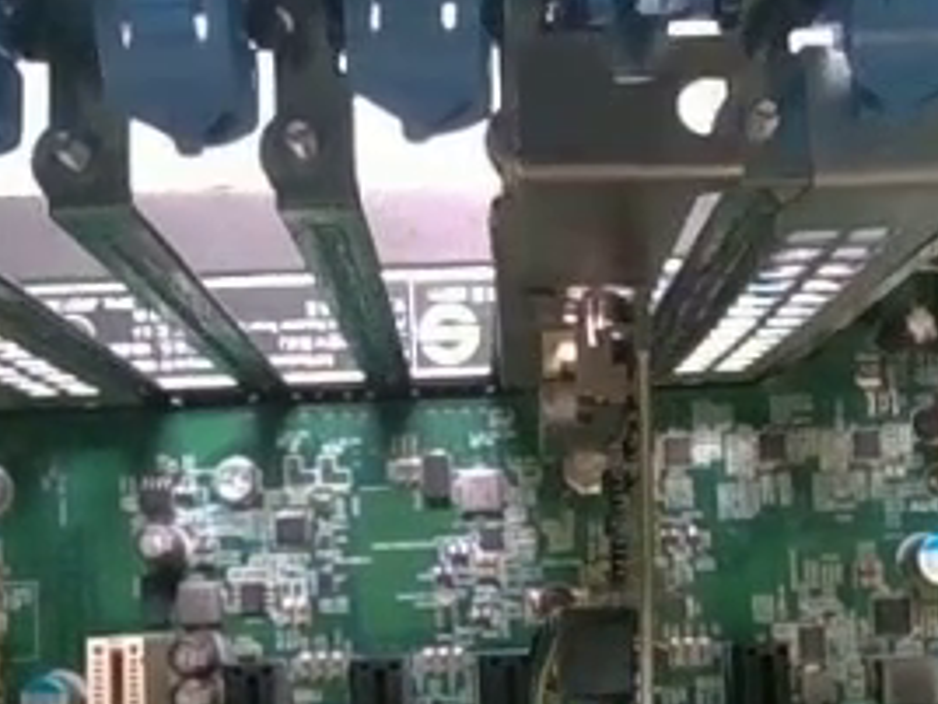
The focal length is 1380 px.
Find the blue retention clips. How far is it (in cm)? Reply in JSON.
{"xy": [166, 29], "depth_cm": 10.8}
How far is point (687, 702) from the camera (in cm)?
22.6
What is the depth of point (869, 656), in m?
0.23
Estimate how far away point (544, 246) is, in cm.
14.3
